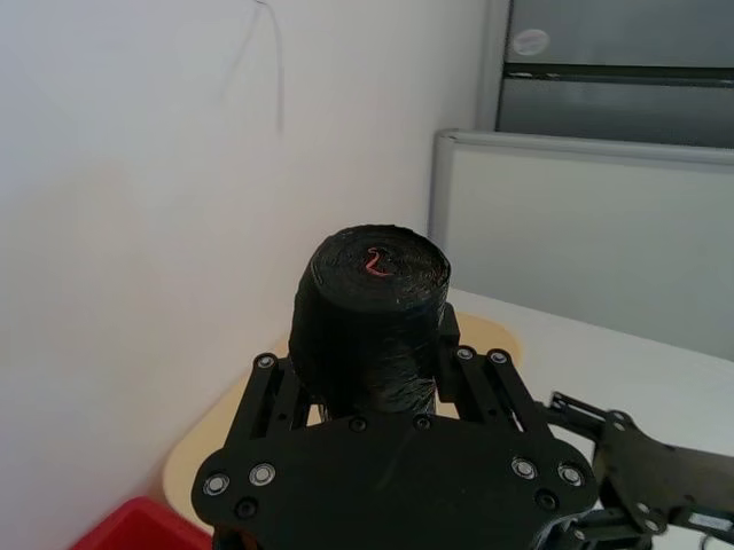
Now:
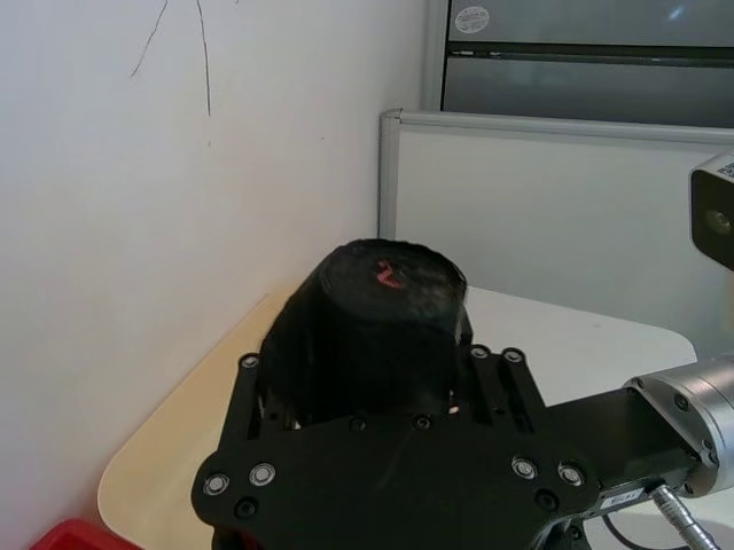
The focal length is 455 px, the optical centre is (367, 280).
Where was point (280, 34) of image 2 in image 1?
[347, 58]
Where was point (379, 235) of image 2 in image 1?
hidden
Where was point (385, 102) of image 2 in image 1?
[441, 122]
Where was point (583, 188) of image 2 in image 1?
[641, 211]
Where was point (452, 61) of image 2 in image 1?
[509, 82]
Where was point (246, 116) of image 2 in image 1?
[312, 133]
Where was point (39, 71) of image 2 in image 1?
[144, 92]
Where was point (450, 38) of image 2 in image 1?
[507, 60]
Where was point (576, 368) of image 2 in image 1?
[629, 394]
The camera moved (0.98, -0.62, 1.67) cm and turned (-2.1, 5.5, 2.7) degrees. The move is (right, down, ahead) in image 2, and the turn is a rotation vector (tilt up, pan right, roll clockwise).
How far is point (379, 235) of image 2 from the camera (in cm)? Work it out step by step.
Match in image 1: hidden, so can't triangulate
Depth by eye ≈ 92.3 cm
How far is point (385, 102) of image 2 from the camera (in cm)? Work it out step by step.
Match in image 1: (441, 122)
Lens distortion: small
With the camera's turn undone = (441, 122) rotated by (2.1, -5.5, -2.7) degrees = (390, 102)
Disparity in x = 390 − 385 = 5 px, too small to triangulate
Depth by eye ≈ 81.8 cm
